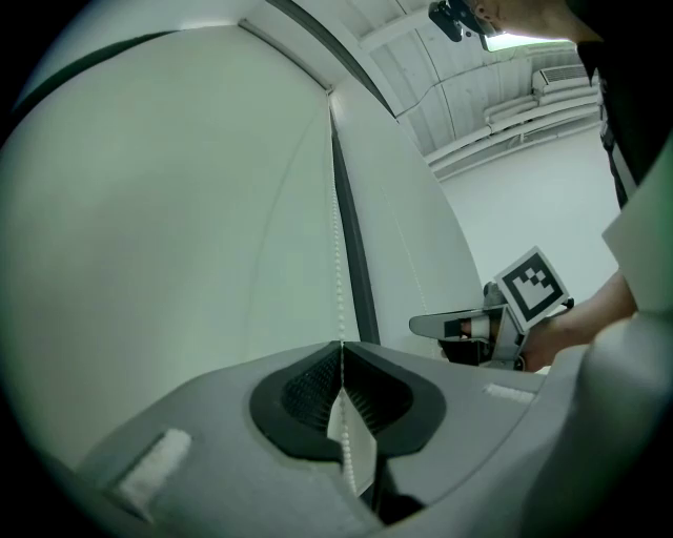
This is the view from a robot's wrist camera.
Question: What's the depth to the surface at [366, 207]?
1. 42.4 cm
2. 9.2 cm
3. 4.3 cm
4. 19.8 cm
Answer: 1.

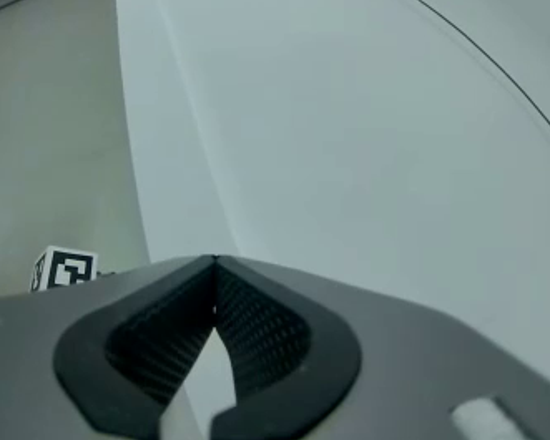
Question: What's the depth to the surface at [250, 9]?
1. 7.9 cm
2. 37.4 cm
3. 3.7 cm
4. 17.2 cm
Answer: 2.

